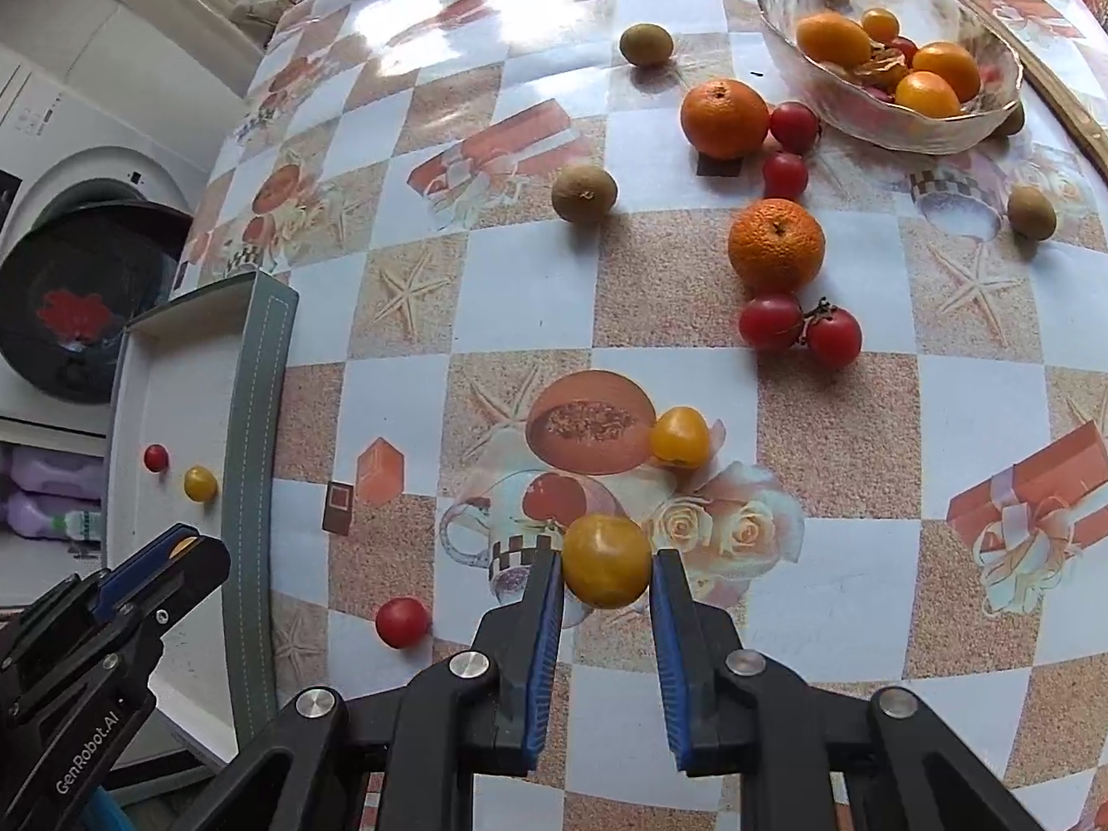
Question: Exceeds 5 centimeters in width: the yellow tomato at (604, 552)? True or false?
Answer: False

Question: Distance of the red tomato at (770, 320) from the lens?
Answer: 6.7 inches

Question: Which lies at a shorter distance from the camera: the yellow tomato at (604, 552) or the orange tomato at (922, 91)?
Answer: The yellow tomato

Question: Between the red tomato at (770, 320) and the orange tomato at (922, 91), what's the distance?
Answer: 5.3 inches

